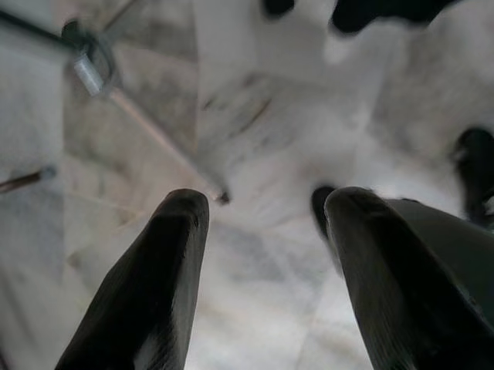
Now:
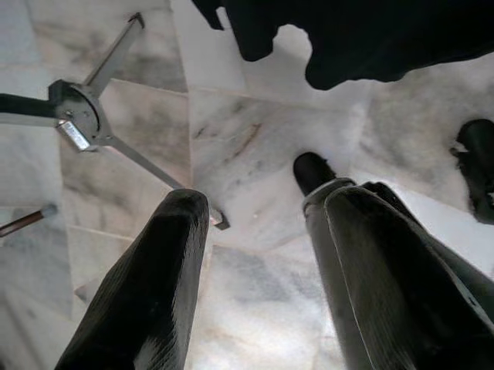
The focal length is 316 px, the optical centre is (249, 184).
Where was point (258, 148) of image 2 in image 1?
[266, 124]
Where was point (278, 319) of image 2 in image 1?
[270, 299]
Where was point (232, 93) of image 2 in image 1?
[244, 67]
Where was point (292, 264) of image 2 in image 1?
[289, 244]
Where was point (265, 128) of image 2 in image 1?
[274, 104]
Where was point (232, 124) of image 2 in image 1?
[241, 98]
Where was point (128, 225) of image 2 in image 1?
[127, 193]
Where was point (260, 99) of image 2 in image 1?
[271, 74]
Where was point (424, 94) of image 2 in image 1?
[436, 82]
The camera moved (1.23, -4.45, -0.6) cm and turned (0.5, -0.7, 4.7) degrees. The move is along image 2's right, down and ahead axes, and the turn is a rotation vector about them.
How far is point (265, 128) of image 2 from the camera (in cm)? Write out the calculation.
In image 1: (274, 104)
Lens distortion: small
Corrected for the turn = (274, 104) rotated by (-0.5, 0.7, -4.7) degrees = (271, 105)
Disparity in y = 105 - 128 = -23 px
Pixels from centre = 105 - 184 = -79 px
Depth = (focal length · move down - pixels from centre · move ahead) / disparity = (316 · (-4.45) - (-79) · (-0.6)) / (-23) = (-1406.2 - 47.4) / (-23) = -1453.6 / (-23) = 63.2 cm
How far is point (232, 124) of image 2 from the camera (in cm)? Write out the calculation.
In image 1: (241, 98)
Lens distortion: small
Corrected for the turn = (241, 98) rotated by (-0.5, 0.7, -4.7) degrees = (238, 102)
Disparity in y = 102 - 124 = -22 px
Pixels from centre = 102 - 184 = -82 px
Depth = (focal length · move down - pixels from centre · move ahead) / disparity = (316 · (-4.45) - (-82) · (-0.6)) / (-22) = (-1406.2 - 49.2) / (-22) = -1455.4 / (-22) = 66.2 cm
